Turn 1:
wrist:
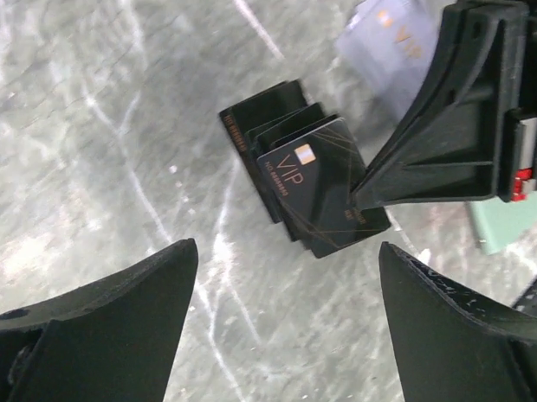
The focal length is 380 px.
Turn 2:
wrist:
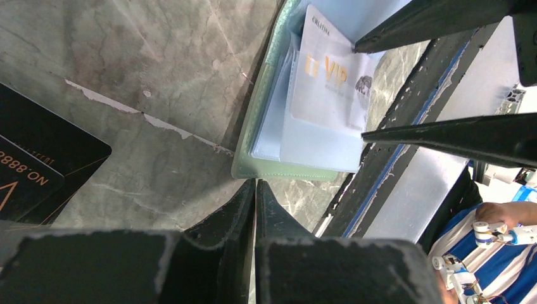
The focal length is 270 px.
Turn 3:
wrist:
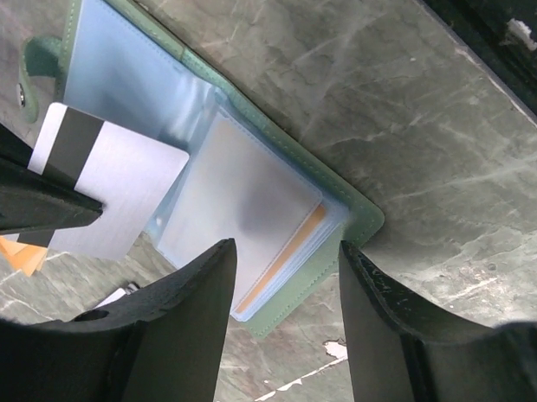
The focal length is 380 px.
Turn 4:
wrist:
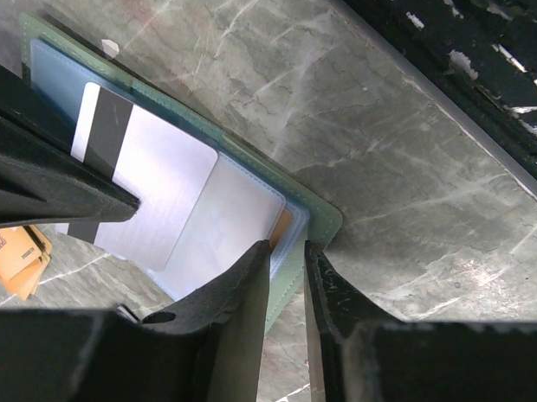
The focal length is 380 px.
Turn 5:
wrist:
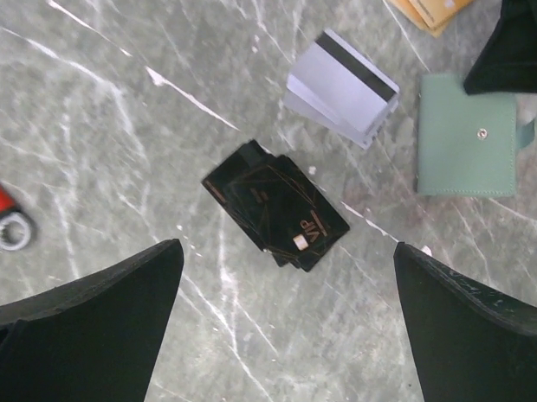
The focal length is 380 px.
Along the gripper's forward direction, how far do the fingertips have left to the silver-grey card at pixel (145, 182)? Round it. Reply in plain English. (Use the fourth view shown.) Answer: About 0.03 metres, forward only.
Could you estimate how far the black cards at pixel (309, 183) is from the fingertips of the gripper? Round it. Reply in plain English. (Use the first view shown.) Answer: Around 0.10 metres, I'd say.
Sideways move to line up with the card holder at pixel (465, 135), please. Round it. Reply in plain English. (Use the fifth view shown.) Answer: About 0.14 metres right.
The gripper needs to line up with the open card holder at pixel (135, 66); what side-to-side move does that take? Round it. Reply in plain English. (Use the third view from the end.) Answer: That's 0.07 metres left.
